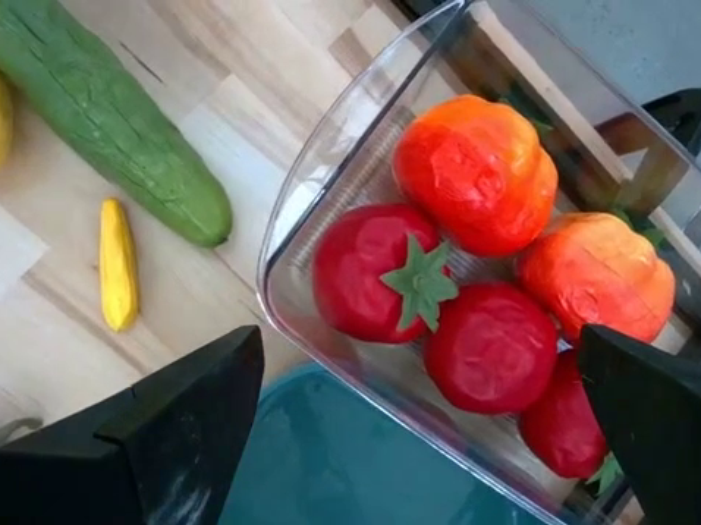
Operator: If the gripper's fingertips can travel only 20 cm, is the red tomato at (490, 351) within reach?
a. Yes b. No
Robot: a
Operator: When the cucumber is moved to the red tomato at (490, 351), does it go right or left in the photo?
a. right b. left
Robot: a
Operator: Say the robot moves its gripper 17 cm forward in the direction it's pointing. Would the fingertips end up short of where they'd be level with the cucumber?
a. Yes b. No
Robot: b
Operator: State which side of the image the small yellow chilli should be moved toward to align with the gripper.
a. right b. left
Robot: a
